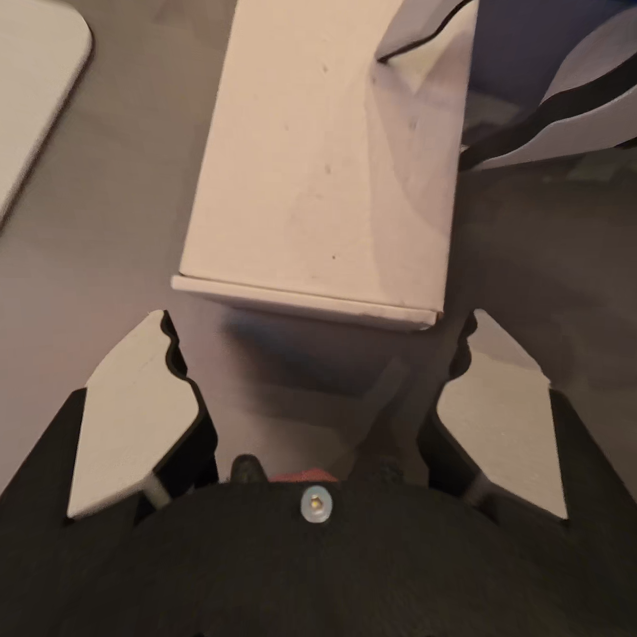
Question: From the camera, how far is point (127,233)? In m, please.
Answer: The camera is 0.171 meters from point (127,233).

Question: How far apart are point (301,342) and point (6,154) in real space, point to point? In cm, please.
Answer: Close to 23.7 centimeters.

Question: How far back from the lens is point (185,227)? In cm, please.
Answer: Depth: 16.9 centimeters.

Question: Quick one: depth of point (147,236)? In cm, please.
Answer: The depth is 17.0 centimeters.

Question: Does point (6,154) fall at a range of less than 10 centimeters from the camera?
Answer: no

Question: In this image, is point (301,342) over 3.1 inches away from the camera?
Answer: yes

